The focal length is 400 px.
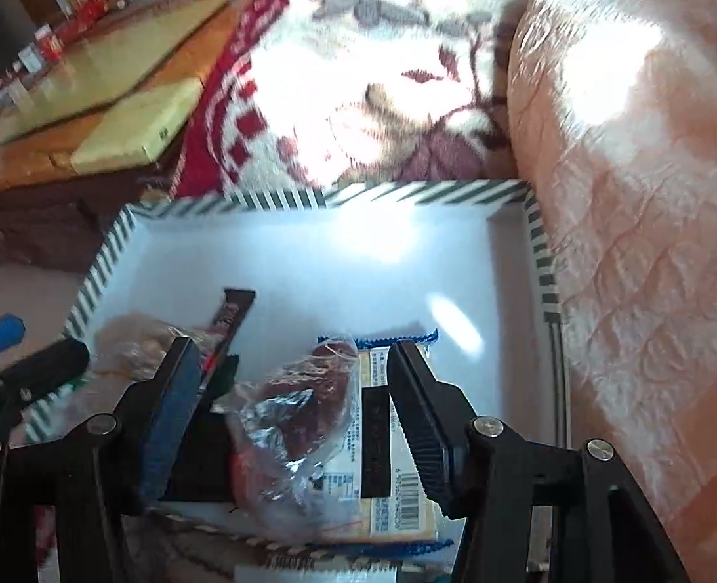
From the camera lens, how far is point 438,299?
248 mm

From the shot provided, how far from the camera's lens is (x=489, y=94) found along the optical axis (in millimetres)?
264

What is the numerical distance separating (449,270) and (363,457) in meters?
0.130

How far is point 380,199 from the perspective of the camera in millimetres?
270

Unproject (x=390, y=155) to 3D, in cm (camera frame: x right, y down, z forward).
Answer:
(2.6, -10.2, 29.3)

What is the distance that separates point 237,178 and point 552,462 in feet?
1.106

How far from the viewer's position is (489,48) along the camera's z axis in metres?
0.265

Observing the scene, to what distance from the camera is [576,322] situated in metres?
0.208

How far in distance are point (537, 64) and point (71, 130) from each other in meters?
0.662

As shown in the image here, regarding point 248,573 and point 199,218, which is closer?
point 248,573

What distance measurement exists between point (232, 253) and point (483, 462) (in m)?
0.259

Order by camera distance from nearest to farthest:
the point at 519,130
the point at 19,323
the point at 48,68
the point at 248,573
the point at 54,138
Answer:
1. the point at 248,573
2. the point at 19,323
3. the point at 519,130
4. the point at 54,138
5. the point at 48,68

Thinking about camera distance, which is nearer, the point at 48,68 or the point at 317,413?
the point at 317,413

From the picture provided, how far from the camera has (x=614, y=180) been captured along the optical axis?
18.2 cm

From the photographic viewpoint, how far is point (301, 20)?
32.6 centimetres

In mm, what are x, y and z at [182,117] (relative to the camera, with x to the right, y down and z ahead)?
(-225, -226, 453)

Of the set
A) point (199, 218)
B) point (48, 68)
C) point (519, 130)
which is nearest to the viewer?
point (519, 130)

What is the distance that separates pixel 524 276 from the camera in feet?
0.792

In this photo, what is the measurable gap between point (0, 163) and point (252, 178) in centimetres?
68.4

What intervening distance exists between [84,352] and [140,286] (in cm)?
17.3

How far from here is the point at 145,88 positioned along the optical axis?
0.503 metres

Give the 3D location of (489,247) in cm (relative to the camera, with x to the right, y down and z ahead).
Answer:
(8.9, -2.8, 26.1)

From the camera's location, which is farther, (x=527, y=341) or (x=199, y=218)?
(x=199, y=218)
